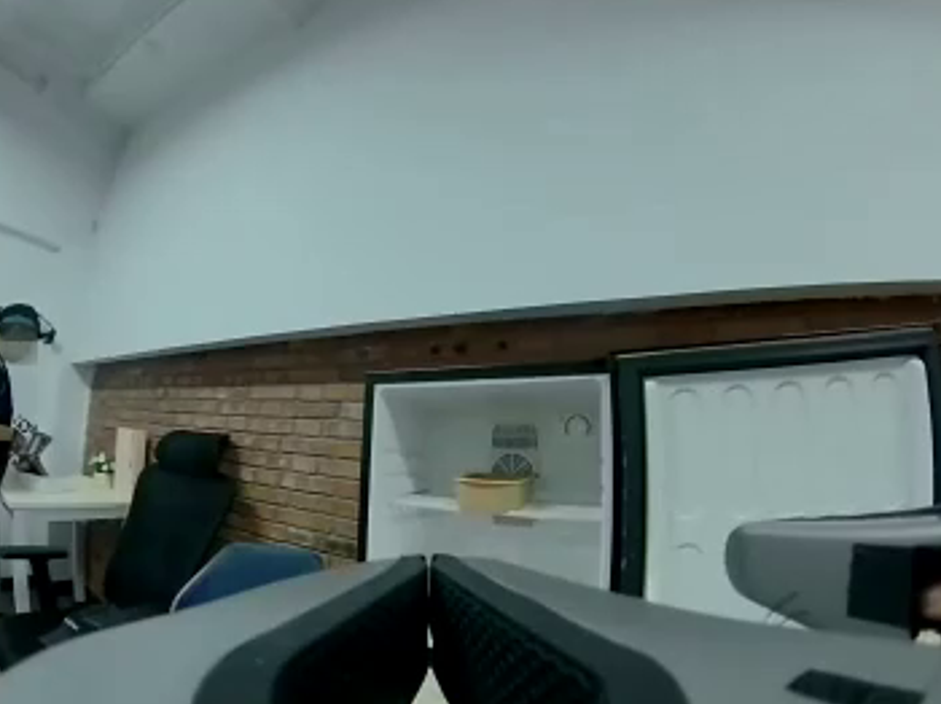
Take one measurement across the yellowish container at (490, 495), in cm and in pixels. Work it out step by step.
Actual span ≈ 11.9 cm
Opposite edges: (455, 494), (530, 494)
Span in pixels = 530 - 455 = 75 px
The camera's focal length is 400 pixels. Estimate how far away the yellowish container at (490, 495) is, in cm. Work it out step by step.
Depth = focal length · actual span / span in pixels = 400 · 11.9 / 75 = 63.5 cm
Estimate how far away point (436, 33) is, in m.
1.228
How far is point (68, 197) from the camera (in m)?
2.121
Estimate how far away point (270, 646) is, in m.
0.061
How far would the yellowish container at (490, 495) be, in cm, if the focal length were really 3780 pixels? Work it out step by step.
Depth = focal length · actual span / span in pixels = 3780 · 11.9 / 75 = 599.8 cm
